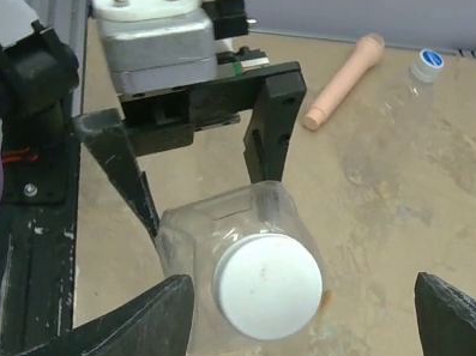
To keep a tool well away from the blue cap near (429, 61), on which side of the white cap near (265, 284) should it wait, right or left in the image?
left
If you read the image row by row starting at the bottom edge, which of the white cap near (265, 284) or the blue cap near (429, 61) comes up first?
the white cap
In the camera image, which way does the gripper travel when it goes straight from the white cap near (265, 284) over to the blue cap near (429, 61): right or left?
right
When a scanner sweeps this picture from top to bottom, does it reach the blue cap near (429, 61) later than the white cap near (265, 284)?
no
